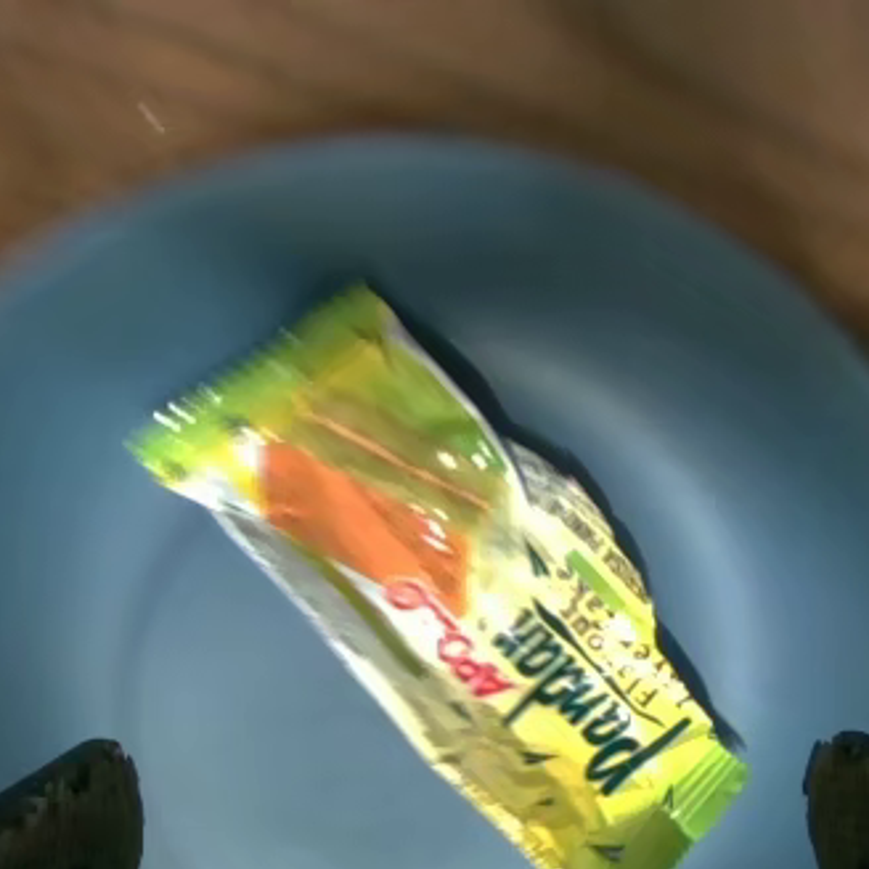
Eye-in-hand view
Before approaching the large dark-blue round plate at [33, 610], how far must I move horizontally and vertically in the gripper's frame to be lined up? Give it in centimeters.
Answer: Left by 8.5 centimeters, down by 2.6 centimeters
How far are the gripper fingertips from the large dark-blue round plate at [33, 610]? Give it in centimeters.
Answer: 11.3 centimeters
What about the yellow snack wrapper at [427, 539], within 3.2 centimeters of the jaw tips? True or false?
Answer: False
